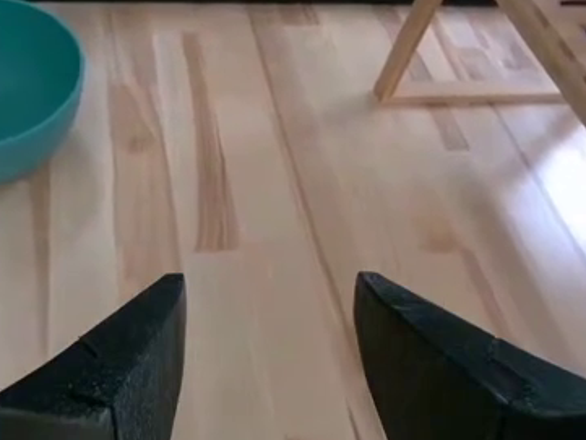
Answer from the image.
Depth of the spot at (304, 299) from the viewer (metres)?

0.362 m

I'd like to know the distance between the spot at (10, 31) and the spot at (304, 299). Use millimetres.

290 mm

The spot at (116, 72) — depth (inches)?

17.5 in

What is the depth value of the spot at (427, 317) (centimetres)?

8.7 cm

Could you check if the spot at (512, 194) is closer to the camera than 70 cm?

yes

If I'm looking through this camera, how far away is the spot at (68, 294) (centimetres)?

32.4 cm

